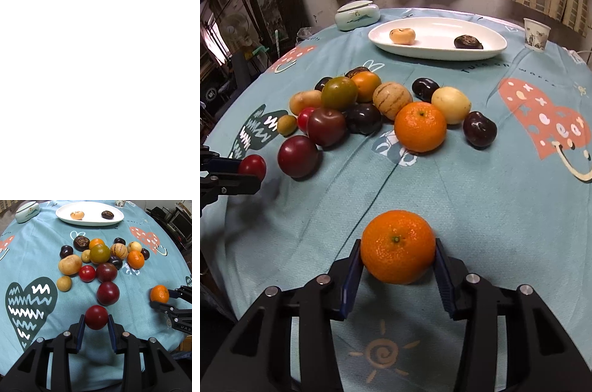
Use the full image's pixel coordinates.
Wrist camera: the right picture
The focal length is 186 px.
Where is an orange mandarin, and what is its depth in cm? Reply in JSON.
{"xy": [398, 256], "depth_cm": 9.1}
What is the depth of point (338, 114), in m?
0.156
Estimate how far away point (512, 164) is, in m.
0.146
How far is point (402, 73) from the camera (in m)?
0.208
